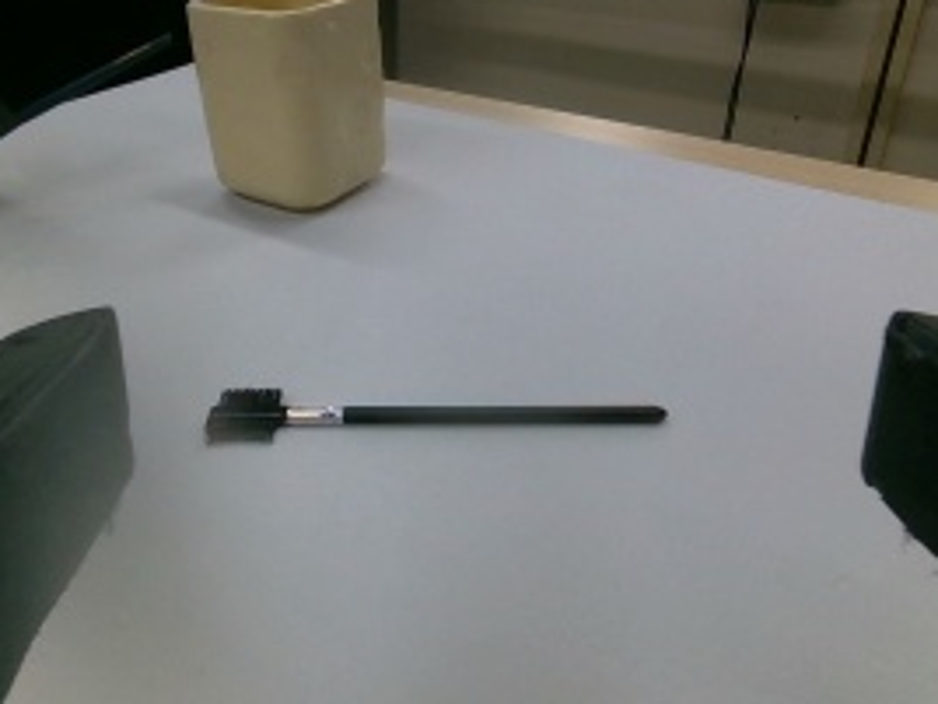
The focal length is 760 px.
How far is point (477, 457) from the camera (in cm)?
25.7
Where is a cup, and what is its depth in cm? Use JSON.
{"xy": [285, 33], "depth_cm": 36.9}
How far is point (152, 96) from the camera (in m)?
0.637
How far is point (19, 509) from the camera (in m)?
0.066
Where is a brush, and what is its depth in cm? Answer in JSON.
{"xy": [250, 415], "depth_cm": 27.3}
